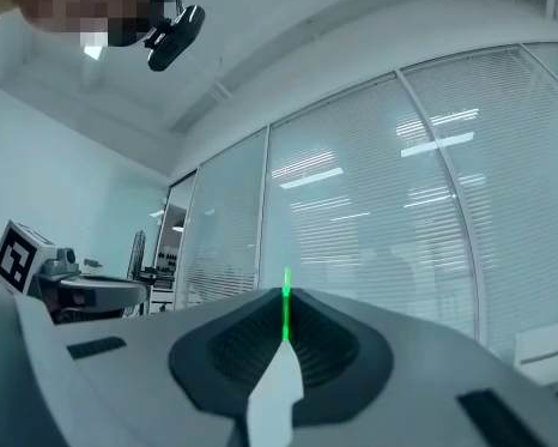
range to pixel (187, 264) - 1.6 meters.
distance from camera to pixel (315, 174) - 1.0 meters.
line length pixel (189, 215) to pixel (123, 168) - 1.4 meters.
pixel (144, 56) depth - 1.4 meters.
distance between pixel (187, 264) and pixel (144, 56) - 2.6 meters.
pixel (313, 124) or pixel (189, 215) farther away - Pixel (189, 215).
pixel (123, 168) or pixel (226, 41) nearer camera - Pixel (226, 41).
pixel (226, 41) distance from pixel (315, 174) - 1.9 meters.
